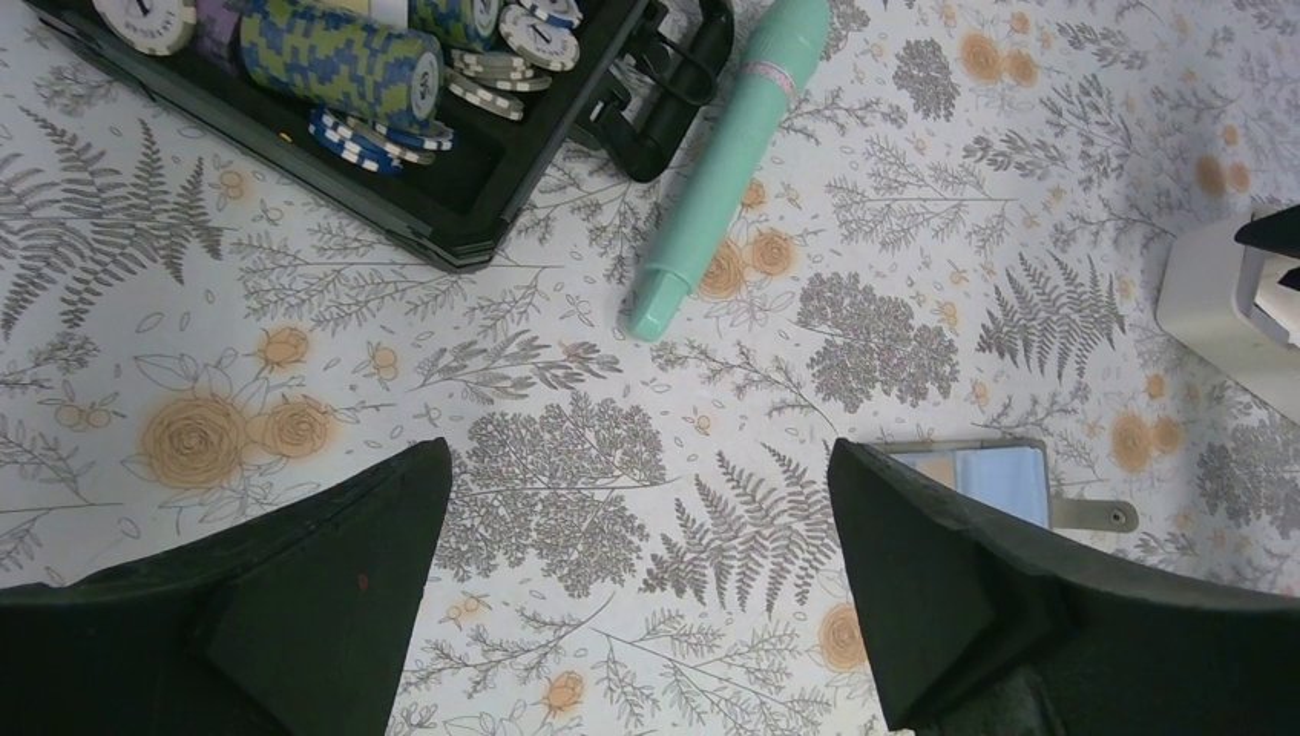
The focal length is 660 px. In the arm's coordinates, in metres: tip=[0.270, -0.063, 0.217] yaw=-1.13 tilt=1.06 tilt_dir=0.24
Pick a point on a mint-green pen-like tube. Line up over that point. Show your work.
Mint-green pen-like tube: pixel (787, 39)
Where the gripper would land: (510, 467)
Gap right in the picture ~ 0.144 m
Gap up in the picture ~ 0.249 m
Picture right, in the arm's axes = (cos(yaw), sin(yaw)) = (cos(-1.13), sin(-1.13)) = (0.427, -0.904)
Picture up, in the arm's axes = (-sin(yaw), cos(yaw)) = (0.904, 0.427)
Move = gap right * picture right + gap up * picture up = 0.144 * (0.427, -0.904) + 0.249 * (0.904, 0.427) = (0.287, -0.024) m
Target = tip + move = (0.270, -0.063) + (0.287, -0.024) = (0.557, -0.087) m
Length of the move = sqrt(0.287**2 + (-0.024)**2) = 0.288 m
Lined up to begin with (within 0.02 m)? 0.288 >= 0.02, so no
